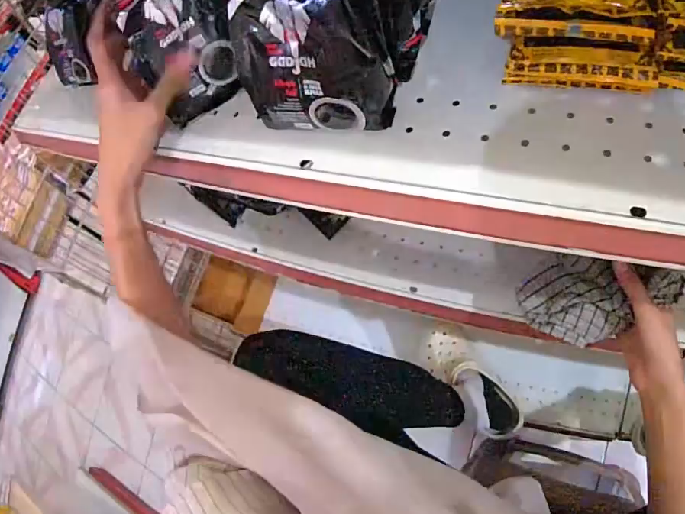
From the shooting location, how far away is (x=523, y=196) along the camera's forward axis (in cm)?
24.7

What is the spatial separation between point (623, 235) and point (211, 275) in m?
0.942

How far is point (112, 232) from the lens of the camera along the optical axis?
13.25 inches

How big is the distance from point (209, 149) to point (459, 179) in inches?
7.68

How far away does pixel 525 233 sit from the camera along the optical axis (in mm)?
252

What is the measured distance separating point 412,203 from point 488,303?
0.275 m

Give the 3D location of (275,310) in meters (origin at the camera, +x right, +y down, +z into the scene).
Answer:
(-0.151, 0.121, 1.040)

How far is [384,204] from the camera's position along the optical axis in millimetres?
290

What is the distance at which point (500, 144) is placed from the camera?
0.263 m

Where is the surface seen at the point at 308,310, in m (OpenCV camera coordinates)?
(-0.075, 0.114, 0.999)

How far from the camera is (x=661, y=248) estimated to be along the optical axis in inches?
8.42

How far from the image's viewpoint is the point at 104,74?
30.9cm

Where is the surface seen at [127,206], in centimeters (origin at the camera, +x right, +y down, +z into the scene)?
(-16.9, -3.4, 33.7)

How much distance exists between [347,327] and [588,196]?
755 mm

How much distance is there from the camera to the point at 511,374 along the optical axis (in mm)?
811

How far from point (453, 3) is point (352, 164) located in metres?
0.163

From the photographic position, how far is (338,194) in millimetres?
302

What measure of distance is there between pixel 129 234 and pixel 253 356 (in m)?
0.583
